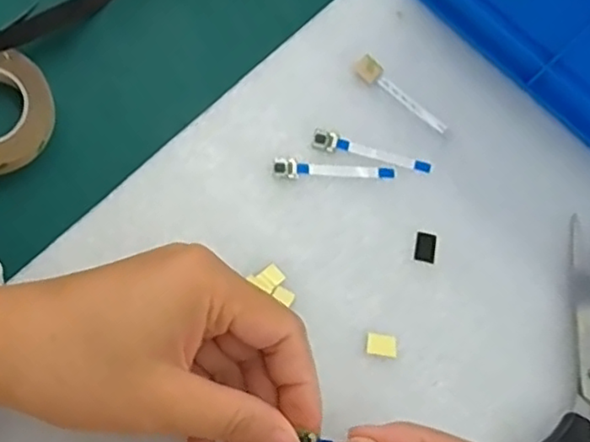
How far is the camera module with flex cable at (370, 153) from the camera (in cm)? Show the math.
Edges: (313, 137), (431, 165)
Real span ~ 6.0 cm
Apparent span = sqrt((431 - 313)**2 + (165 - 137)**2) = 121 px
Focal length ~ 640 px
Depth = focal length * real span / apparent span = 640 * 6.0 / 121 = 31.7 cm
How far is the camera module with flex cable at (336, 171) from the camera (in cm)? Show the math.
Edges: (273, 168), (395, 169)
Real span ~ 6.0 cm
Apparent span = sqrt((395 - 273)**2 + (169 - 168)**2) = 122 px
Depth = focal length * real span / apparent span = 640 * 6.0 / 122 = 31.5 cm
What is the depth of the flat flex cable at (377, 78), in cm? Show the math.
Edges: (360, 57), (443, 134)
Real span ~ 5.7 cm
Apparent span = sqrt((443 - 360)**2 + (134 - 57)**2) = 113 px
Depth = focal length * real span / apparent span = 640 * 5.7 / 113 = 32.3 cm
